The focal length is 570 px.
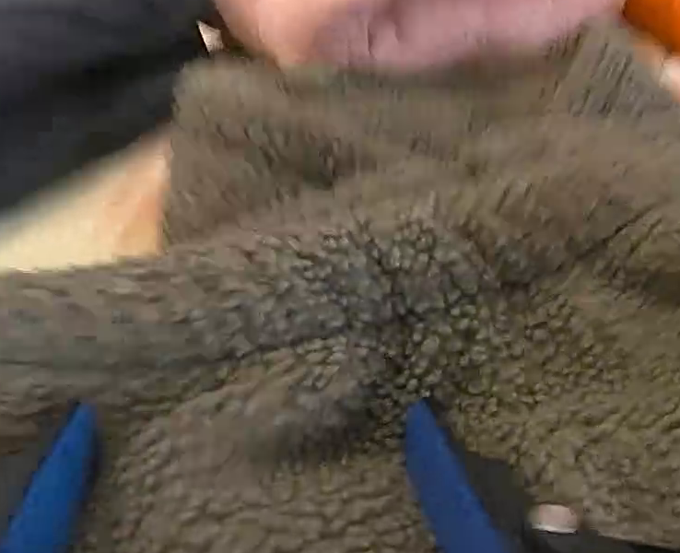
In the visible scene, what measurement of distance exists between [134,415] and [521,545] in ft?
0.24

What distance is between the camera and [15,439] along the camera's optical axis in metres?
0.09

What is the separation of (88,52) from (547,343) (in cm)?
20.4

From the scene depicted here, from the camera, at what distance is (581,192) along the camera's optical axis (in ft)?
0.41

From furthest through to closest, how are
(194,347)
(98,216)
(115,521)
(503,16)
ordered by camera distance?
(503,16), (98,216), (194,347), (115,521)

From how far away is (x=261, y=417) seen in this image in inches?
3.92

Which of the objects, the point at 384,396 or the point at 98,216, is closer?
the point at 384,396

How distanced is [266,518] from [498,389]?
5.2cm

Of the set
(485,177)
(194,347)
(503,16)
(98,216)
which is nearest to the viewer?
(194,347)

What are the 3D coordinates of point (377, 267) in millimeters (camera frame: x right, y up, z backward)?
(8, 2, -117)

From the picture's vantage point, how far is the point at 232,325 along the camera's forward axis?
0.11m

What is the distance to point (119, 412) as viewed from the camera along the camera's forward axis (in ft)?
0.33

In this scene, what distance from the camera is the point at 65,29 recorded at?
199mm

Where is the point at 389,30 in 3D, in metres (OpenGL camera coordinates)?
(0.023, 0.100, -0.220)

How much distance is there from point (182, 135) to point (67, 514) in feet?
0.39

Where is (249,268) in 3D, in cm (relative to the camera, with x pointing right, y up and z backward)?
(-1.8, 0.2, -11.2)

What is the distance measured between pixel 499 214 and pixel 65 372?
96 mm

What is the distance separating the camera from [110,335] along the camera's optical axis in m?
0.10

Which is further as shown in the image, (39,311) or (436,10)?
(436,10)

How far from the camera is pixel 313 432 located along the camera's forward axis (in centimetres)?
10.2

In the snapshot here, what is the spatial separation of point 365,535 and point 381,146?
10.5 cm

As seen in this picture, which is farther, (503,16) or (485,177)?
(503,16)

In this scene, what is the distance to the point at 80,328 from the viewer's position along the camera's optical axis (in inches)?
4.11
